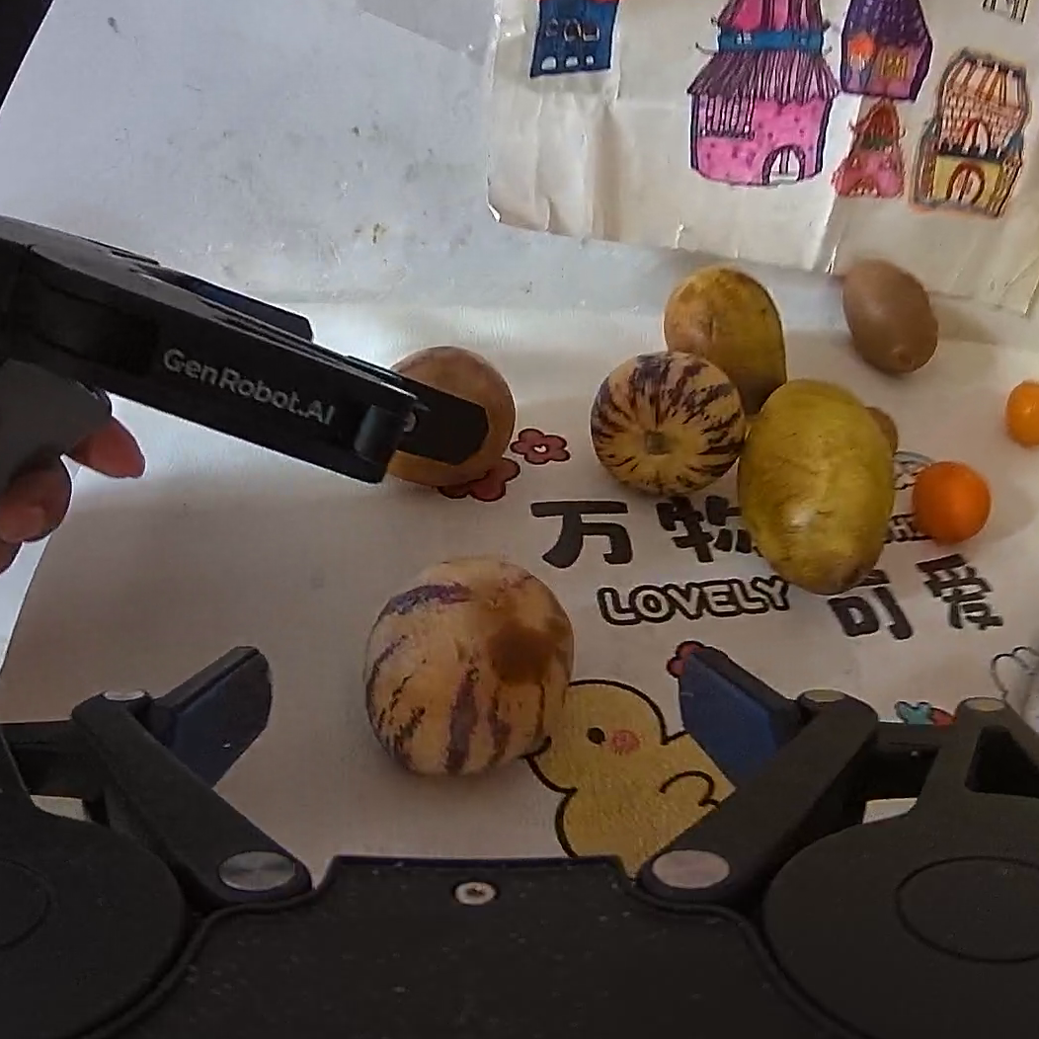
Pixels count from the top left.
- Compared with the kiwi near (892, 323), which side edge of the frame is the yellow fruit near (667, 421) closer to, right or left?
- Left
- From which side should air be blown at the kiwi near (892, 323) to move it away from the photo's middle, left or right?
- Left
